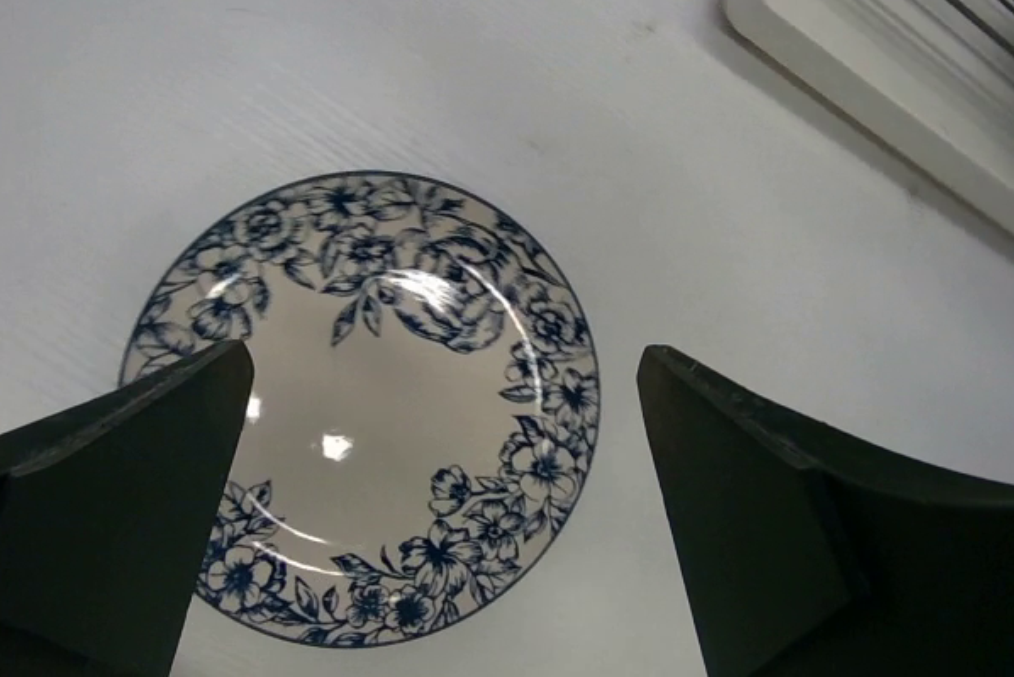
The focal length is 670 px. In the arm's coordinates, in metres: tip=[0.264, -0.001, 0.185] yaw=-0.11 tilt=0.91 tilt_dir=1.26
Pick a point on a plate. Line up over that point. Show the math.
Plate: at (414, 455)
Spot straight below the gripper: (372, 316)
Error right in the image ≈ 0.020 m
Error up in the image ≈ -0.067 m
Image right, in the arm's axes = (cos(yaw), sin(yaw)) = (cos(-0.11), sin(-0.11)) = (0.994, -0.110)
Image up, in the arm's axes = (-sin(yaw), cos(yaw)) = (0.110, 0.994)
Move = error right * image right + error up * image up = 0.020 * (0.994, -0.110) + (-0.067) * (0.110, 0.994) = (0.013, -0.069) m
Target = tip + move = (0.264, -0.001) + (0.013, -0.069) = (0.277, -0.070) m
Length of the move = sqrt(0.013^2 + (-0.069)^2) = 0.070 m
Already lined up (within 0.02 m)? 0.070 >= 0.02, so no
